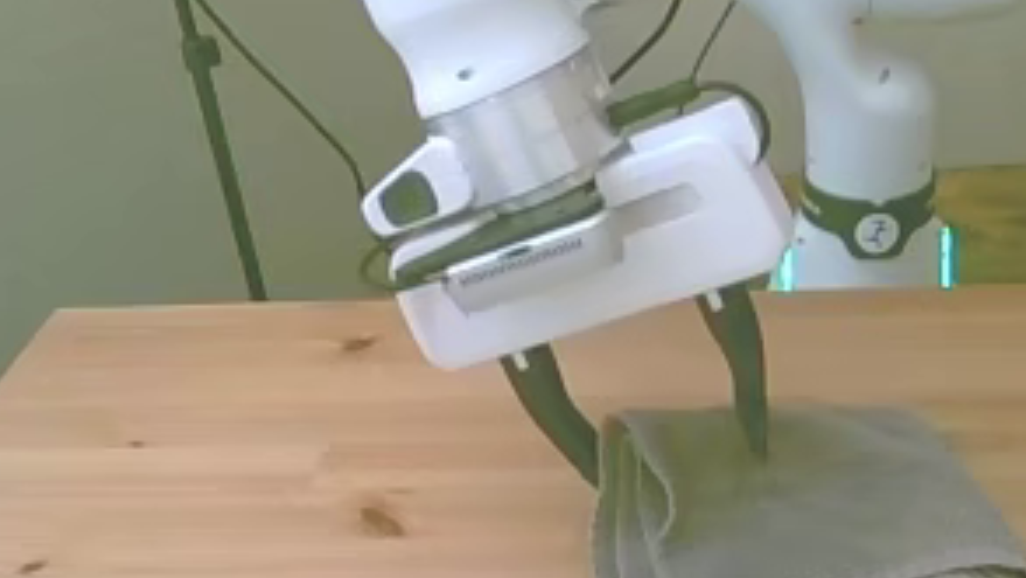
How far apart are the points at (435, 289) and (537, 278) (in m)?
0.055
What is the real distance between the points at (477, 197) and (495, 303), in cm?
6.7
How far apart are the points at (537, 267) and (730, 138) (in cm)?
11.4
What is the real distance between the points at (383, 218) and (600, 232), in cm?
10.4
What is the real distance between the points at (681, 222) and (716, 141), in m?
0.042
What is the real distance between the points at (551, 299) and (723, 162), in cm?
11.3
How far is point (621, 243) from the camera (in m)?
0.657
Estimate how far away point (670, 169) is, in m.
0.635
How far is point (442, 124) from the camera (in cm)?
62.6
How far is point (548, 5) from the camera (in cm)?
62.2
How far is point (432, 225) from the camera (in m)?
0.666
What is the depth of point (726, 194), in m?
0.634
